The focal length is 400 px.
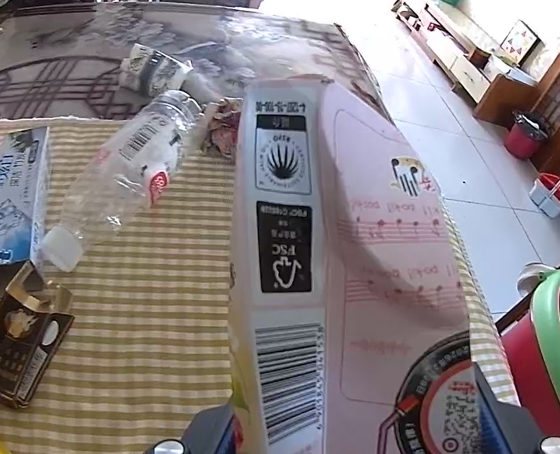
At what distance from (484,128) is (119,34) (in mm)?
2370

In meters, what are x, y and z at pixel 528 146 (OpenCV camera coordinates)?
(1.473, -0.537, 2.061)

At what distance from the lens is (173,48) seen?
52.1 cm

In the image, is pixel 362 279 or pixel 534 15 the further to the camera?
pixel 534 15

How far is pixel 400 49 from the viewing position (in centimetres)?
285.9

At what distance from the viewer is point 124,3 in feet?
2.042

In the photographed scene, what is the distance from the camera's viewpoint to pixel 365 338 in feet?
0.272

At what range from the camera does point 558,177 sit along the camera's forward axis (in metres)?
1.986

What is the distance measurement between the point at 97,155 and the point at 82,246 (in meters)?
0.069

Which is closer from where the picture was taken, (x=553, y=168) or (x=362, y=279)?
(x=362, y=279)

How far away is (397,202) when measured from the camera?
0.091 m

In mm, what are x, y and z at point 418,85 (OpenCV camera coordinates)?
(886, -973, 2461)

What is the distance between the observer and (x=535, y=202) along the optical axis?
1.857 m

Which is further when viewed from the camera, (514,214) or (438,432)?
(514,214)

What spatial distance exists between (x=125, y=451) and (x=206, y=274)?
13.9cm

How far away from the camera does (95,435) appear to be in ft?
0.656

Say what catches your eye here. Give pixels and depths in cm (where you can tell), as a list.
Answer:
- clear bottle (127, 175)
- checked cloth (158, 318): 26.1 cm
- pink carton (366, 318): 8.4 cm
- dark box (18, 345)

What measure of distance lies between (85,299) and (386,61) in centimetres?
276.1
